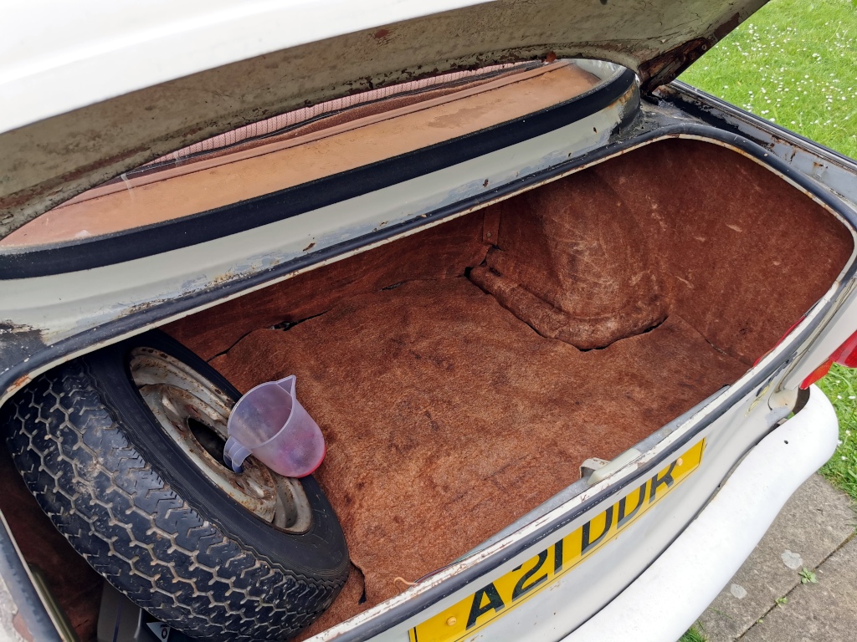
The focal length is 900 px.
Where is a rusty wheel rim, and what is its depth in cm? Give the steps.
Location: (207, 438)
Opposite edges: (132, 351), (300, 531)
Apparent size = sqrt((300 - 132)**2 + (531 - 351)**2) = 246 px
Physical size ~ 34.0 cm
Distance from the camera = focal length * physical size / apparent size = 900 * 34.0 / 246 = 124.4 cm
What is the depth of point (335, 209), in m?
1.10
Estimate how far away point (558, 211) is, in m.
1.54
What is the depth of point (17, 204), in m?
0.87
